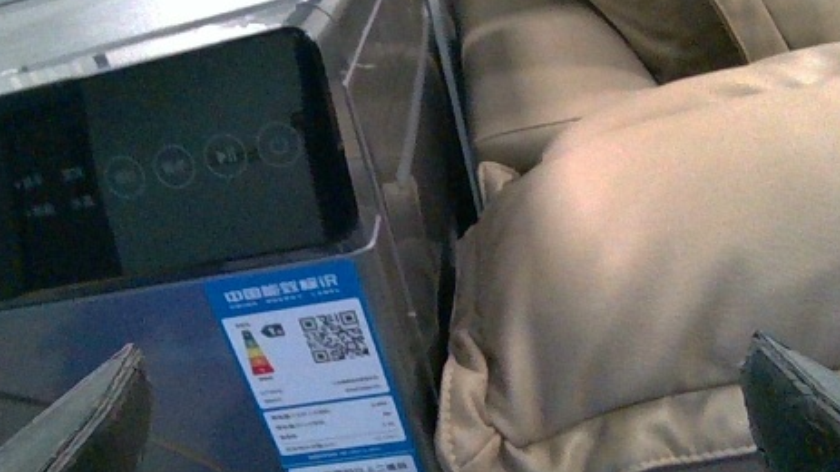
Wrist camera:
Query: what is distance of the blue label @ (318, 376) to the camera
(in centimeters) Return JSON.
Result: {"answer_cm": 32.8}
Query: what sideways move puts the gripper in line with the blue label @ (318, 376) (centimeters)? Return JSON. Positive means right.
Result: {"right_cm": -3.1}
